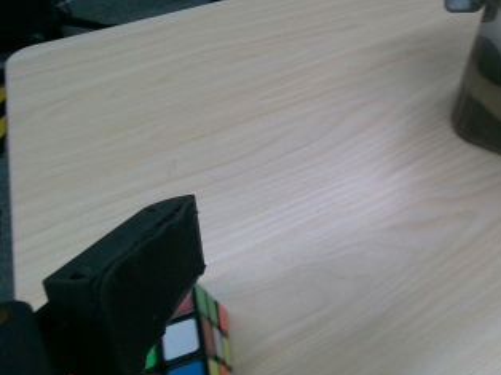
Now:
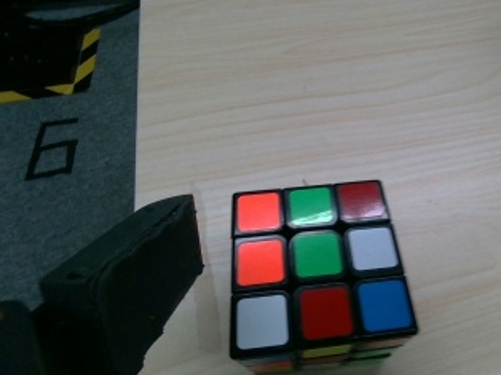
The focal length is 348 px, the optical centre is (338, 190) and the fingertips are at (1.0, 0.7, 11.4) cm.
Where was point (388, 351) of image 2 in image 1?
out of view
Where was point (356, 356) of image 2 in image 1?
out of view
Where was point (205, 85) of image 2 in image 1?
[76, 186]
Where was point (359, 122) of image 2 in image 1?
[217, 196]
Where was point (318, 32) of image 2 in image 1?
[180, 111]
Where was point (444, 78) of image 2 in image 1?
[292, 138]
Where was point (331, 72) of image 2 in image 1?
[192, 151]
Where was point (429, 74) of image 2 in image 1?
[279, 135]
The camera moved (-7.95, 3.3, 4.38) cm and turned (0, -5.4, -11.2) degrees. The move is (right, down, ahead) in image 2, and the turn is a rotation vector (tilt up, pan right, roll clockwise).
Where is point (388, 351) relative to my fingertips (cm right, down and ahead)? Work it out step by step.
Match in image 1: out of view, so can't triangulate
Depth by eye ≈ 13.2 cm
Right of the camera = (x − centre x) × depth ÷ focal length = (388 − 338) × 13.2 ÷ 348 = 1.9 cm
Down from the camera = (y − centre y) × depth ÷ focal length = (351 − 190) × 13.2 ÷ 348 = 6.1 cm
From the fingertips = (right, down, depth) − fingertips = (1.9, 6.1, 13.2) − (1.0, 0.7, 11.4) = (0.9, 5.4, 1.8) cm
If I closed now, would that point be between the fingertips? no
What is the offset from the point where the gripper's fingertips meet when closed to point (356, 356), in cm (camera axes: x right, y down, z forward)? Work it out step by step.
Match in image 1: out of view, so can't triangulate
Depth by eye ≈ 12.9 cm
Right of the camera = (x − centre x) × depth ÷ focal length = (356 − 338) × 12.9 ÷ 348 = 0.7 cm
Down from the camera = (y − centre y) × depth ÷ focal length = (356 − 190) × 12.9 ÷ 348 = 6.2 cm
From the fingertips = (right, down, depth) − fingertips = (0.7, 6.2, 12.9) − (1.0, 0.7, 11.4) = (-0.3, 5.5, 1.5) cm
If I closed now, would that point be between the fingertips? no
